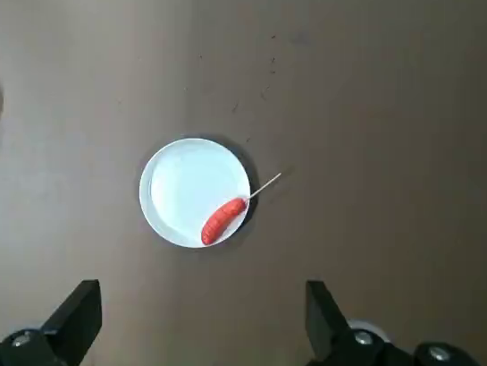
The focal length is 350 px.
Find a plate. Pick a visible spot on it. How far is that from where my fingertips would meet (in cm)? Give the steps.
Where the fingertips would meet: at (205, 284), depth ≈ 15.6 cm
Plate: at (182, 188), depth ≈ 58.7 cm
Ahead = object depth − fingertip depth = 58.7 − 15.6 = 43.1 cm
Right of the fingertips ≈ -6.2 cm
Down from the fingertips ≈ -1.1 cm
Straight-line distance = √(ahead² + right² + down²) = √(43.1² + (-6.2)² + (-1.1)²) = 43.6 cm
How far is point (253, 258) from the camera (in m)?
0.602
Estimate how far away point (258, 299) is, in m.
0.609
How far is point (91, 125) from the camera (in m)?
0.584
